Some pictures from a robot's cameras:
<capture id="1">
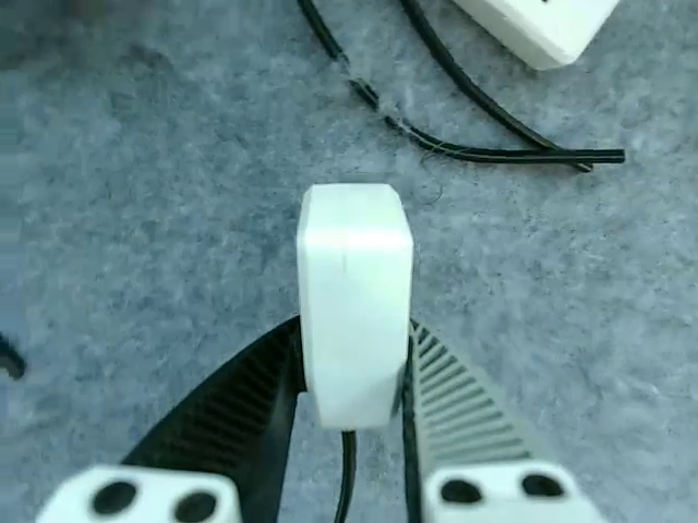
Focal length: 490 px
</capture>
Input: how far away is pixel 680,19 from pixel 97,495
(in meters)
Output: 0.182
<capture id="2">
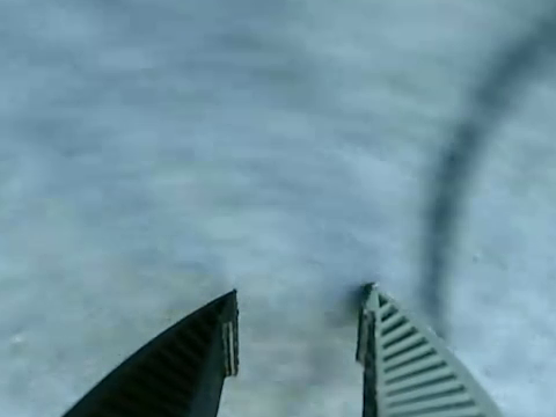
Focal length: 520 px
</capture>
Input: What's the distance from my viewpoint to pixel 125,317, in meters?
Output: 0.128
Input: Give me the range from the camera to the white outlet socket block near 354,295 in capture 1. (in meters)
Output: 0.101
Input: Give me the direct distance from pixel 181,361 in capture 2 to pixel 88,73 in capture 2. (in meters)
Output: 0.057
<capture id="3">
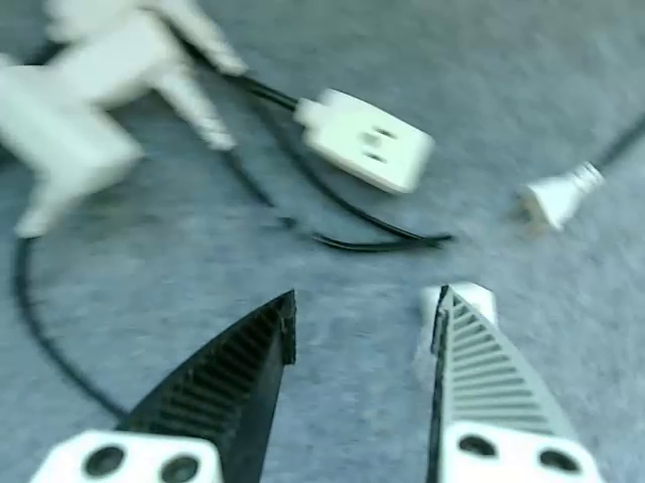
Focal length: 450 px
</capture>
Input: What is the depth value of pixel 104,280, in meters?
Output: 0.215
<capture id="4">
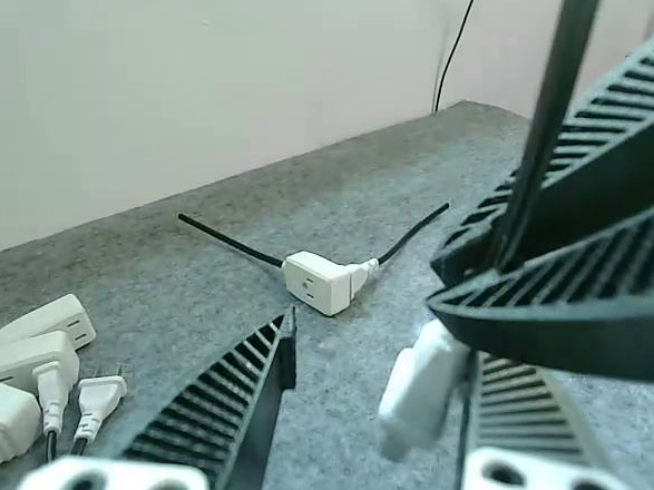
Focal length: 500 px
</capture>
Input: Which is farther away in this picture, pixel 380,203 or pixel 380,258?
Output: pixel 380,203
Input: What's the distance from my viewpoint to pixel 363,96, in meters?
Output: 0.608
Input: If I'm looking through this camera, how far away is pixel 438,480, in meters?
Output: 0.227
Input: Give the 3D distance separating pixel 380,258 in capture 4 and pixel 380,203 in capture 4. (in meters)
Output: 0.110
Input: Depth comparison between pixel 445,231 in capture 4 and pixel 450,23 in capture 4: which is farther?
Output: pixel 450,23 in capture 4
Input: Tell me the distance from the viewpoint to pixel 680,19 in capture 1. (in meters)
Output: 0.141
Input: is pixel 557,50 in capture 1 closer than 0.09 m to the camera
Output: no
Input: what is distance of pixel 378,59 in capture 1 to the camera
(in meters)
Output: 0.144
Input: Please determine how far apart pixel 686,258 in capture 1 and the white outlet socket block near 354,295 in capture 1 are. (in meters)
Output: 0.125
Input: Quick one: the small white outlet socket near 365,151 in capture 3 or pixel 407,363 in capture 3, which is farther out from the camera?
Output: pixel 407,363 in capture 3
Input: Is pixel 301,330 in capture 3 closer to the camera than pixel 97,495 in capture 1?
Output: no
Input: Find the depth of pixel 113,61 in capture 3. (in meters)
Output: 0.178
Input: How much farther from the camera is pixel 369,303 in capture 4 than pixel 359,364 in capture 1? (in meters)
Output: 0.227
